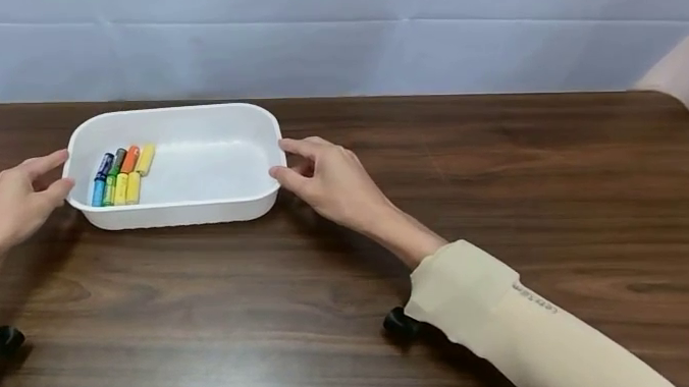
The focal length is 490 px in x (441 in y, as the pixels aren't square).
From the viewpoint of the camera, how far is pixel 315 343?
47.6 cm

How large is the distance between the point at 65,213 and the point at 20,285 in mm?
107

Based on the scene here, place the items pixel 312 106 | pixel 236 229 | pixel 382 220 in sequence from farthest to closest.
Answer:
1. pixel 312 106
2. pixel 236 229
3. pixel 382 220

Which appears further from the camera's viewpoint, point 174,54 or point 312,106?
point 312,106

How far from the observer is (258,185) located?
0.58 meters

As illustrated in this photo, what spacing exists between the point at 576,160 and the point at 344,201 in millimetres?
343

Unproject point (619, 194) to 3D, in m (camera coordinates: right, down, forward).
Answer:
(0.299, -0.001, 0.636)

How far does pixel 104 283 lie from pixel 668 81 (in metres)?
0.75

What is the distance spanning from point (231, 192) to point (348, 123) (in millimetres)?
210

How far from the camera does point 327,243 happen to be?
1.816 ft

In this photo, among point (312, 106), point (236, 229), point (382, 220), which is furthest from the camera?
point (312, 106)

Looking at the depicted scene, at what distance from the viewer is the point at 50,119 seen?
0.64 metres

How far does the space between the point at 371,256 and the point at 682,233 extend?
318 mm

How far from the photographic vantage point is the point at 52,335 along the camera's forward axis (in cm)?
43.7

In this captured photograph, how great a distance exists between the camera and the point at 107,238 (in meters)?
0.52

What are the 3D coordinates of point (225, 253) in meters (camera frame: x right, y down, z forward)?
(-0.130, 0.074, 0.528)

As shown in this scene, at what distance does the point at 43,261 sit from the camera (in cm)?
48.6

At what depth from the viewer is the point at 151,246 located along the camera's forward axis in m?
0.52

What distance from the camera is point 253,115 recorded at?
0.63 m

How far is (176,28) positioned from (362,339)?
1.447 ft

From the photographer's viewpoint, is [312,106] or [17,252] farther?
[312,106]

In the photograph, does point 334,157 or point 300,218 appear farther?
point 300,218

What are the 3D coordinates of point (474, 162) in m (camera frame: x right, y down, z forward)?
(0.153, -0.043, 0.647)
